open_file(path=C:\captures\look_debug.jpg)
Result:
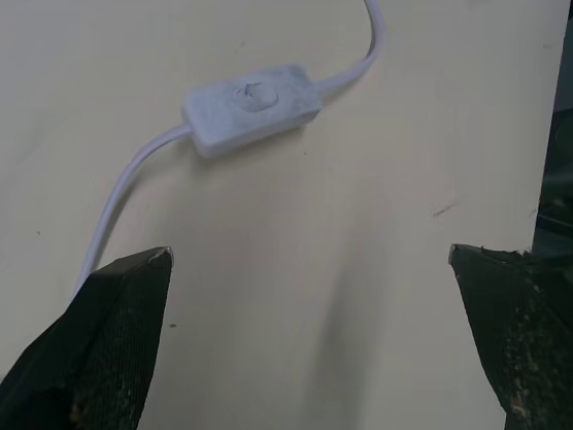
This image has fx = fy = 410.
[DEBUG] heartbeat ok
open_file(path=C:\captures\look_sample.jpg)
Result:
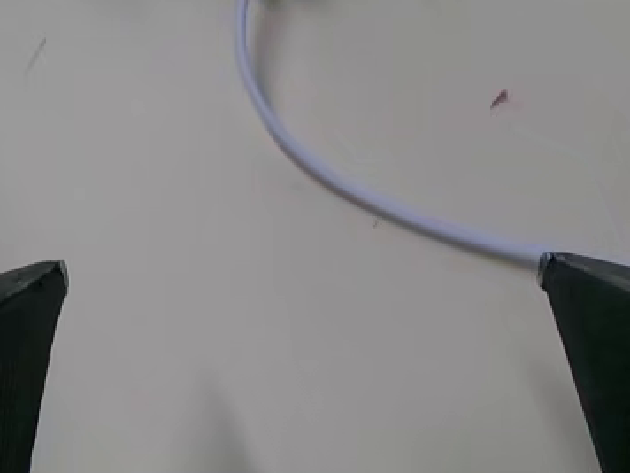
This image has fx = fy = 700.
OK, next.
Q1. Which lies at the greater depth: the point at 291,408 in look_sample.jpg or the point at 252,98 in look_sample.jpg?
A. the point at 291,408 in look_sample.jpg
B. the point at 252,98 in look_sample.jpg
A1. B

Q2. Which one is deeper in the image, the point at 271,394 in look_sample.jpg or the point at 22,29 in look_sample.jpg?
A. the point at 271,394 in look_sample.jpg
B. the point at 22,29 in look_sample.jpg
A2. B

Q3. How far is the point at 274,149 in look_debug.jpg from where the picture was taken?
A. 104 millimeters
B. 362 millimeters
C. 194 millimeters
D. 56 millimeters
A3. C

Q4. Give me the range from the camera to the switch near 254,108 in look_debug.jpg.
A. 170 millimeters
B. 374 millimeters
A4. A

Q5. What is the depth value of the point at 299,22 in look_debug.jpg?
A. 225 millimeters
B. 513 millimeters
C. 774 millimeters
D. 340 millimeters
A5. A

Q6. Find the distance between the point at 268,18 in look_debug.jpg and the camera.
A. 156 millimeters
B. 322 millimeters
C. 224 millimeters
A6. C

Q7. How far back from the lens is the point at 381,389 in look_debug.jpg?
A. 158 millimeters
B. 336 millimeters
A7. A

